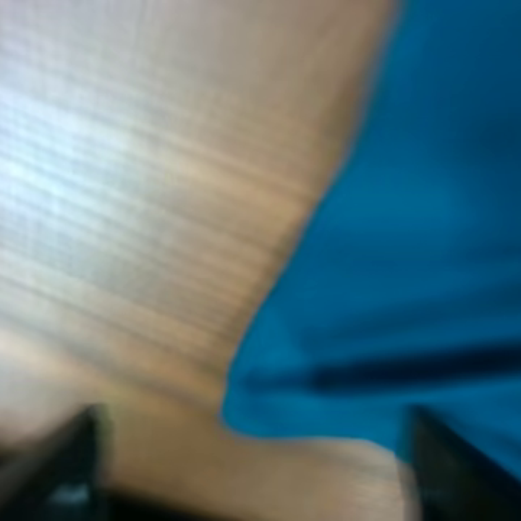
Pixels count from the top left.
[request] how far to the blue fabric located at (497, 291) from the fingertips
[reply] approx. 105 millimeters
